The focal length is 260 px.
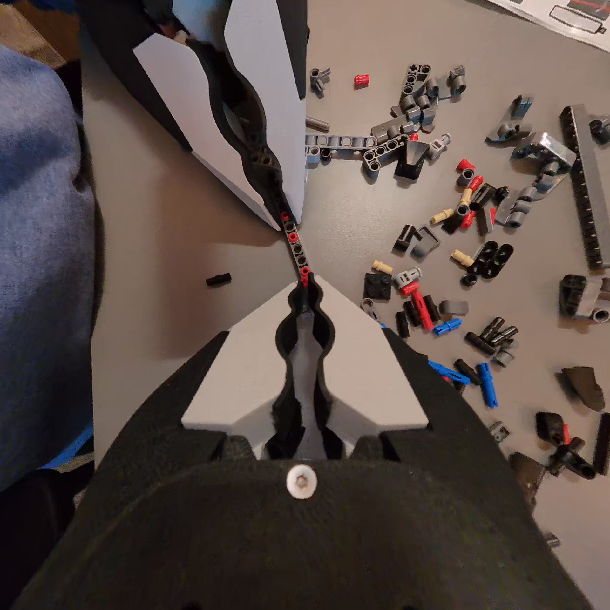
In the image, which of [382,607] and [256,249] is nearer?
[382,607]

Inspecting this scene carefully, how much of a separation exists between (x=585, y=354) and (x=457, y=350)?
0.067 m

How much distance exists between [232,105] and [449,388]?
0.210 m

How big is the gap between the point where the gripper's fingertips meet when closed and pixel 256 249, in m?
0.046

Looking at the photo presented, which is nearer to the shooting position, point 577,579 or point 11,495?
point 577,579

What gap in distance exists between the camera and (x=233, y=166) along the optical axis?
0.138 meters

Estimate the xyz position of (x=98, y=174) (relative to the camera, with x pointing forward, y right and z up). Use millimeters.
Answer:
(198, -159, 101)

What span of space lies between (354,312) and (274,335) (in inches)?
1.36

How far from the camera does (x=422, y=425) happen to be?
0.209 ft

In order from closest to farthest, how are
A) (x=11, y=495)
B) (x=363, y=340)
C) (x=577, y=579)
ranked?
(x=363, y=340) < (x=577, y=579) < (x=11, y=495)

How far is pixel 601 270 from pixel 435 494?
0.609ft

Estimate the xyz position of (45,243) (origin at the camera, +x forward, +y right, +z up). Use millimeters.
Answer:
(147, -149, 36)

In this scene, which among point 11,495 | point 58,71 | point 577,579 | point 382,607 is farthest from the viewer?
point 58,71

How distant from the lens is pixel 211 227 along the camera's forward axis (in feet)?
0.593

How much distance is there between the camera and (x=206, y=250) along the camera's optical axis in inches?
7.04

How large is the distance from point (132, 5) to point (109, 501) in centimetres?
16.9

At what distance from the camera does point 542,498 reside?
0.136 metres

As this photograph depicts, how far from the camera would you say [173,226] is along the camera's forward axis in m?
0.184

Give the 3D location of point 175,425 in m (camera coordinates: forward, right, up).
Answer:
(0.063, -0.032, -0.030)

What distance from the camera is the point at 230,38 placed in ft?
0.356

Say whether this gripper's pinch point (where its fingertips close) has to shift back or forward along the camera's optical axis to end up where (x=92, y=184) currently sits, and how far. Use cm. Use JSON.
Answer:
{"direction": "forward", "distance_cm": 4.4}

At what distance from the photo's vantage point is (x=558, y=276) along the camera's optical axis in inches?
5.91

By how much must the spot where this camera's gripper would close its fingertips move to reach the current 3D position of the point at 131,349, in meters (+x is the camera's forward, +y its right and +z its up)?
(0.023, -0.120, -0.045)

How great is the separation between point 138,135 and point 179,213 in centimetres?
7.6

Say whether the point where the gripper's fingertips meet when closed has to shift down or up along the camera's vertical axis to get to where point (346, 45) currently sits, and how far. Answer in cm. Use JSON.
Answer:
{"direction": "up", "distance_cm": 17.5}

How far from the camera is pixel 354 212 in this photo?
0.559ft

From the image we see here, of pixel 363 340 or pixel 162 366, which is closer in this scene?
pixel 363 340
